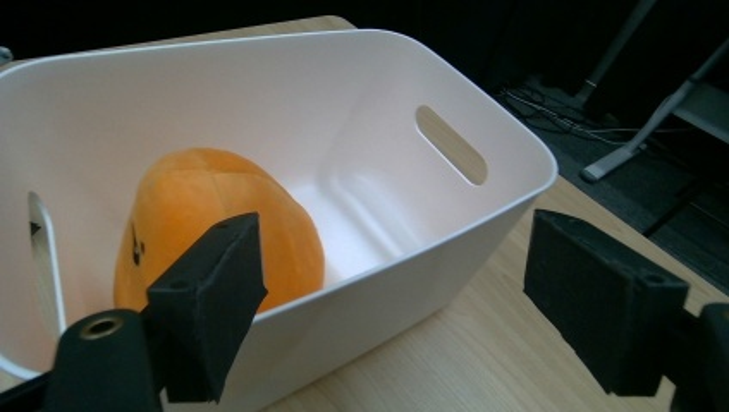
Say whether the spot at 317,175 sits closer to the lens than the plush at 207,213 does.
no
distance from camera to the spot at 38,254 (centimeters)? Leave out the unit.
27.7
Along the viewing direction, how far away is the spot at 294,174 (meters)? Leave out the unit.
0.343
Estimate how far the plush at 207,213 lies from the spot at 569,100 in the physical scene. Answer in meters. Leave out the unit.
2.186
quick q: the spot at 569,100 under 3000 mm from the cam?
yes
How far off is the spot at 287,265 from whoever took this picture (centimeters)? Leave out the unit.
17.6
